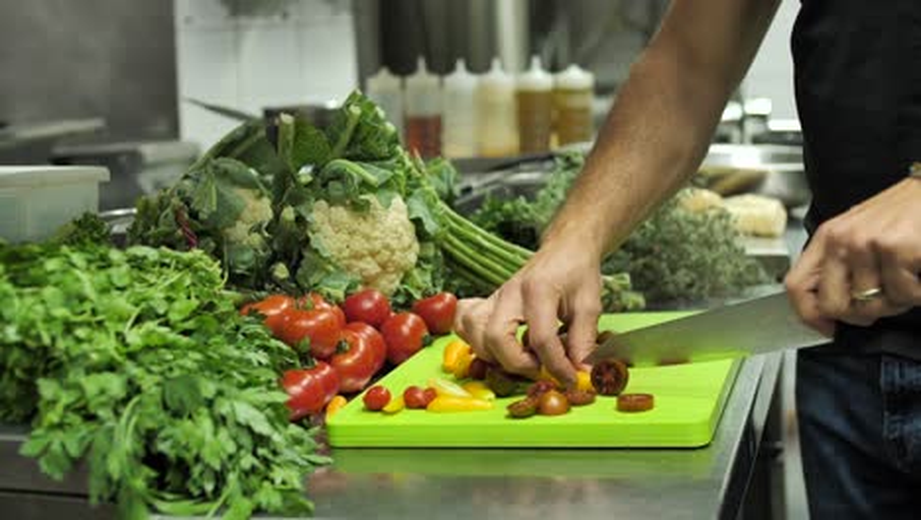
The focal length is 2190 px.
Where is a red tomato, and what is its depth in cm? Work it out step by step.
Location: (357, 357)
Edges: (345, 392), (368, 325)
Span in pixels = √((368 − 345)² + (392 − 325)²) = 71 px
Real span ≈ 7.3 cm
Depth = focal length × real span ÷ span in pixels = 2190 × 7.3 ÷ 71 = 225.2 cm
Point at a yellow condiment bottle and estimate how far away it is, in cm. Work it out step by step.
Location: (534, 109)
Edges: (534, 152), (536, 58)
Span in pixels = √((536 − 534)² + (152 − 58)²) = 94 px
Real span ≈ 19.3 cm
Depth = focal length × real span ÷ span in pixels = 2190 × 19.3 ÷ 94 = 449.6 cm
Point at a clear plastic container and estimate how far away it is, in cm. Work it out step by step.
Location: (459, 113)
Edges: (457, 156), (461, 60)
Span in pixels = √((461 − 457)² + (156 − 60)²) = 96 px
Real span ≈ 19.4 cm
Depth = focal length × real span ÷ span in pixels = 2190 × 19.4 ÷ 96 = 442.6 cm
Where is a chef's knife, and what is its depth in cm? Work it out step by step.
Location: (715, 335)
Edges: (589, 355), (825, 337)
Span in pixels = √((825 − 589)² + (355 − 337)²) = 237 px
Real span ≈ 22.5 cm
Depth = focal length × real span ÷ span in pixels = 2190 × 22.5 ÷ 237 = 207.9 cm
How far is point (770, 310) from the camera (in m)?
1.988
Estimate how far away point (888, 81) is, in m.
2.090
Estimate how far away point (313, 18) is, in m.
5.272
